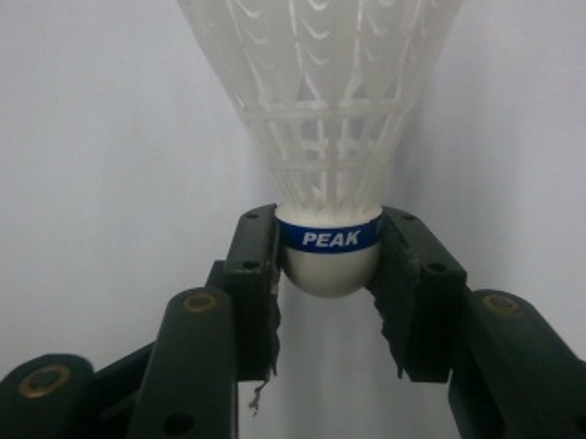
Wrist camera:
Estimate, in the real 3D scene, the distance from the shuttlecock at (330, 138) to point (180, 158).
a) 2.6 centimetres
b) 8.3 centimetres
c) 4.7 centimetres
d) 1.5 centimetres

b

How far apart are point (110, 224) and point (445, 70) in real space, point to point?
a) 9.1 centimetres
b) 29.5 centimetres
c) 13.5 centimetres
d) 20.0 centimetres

c

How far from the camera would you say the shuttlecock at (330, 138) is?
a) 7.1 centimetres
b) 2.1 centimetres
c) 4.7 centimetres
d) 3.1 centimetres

a

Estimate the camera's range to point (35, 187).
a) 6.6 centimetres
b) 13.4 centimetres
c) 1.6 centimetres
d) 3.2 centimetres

b

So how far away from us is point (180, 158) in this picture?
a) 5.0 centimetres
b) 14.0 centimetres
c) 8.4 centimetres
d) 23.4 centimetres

b

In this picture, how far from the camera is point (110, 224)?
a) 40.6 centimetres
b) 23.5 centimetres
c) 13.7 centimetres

c

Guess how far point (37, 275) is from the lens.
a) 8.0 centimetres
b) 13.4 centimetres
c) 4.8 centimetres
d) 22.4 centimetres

b

